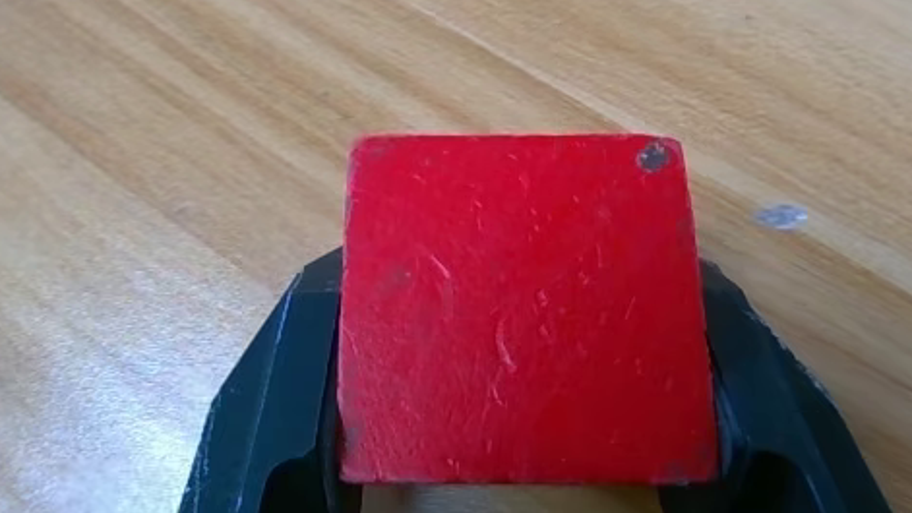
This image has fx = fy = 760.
Question: From this photo, how wide is the red block? (in cm) Reply in plain English.
Answer: Around 4.3 cm across.

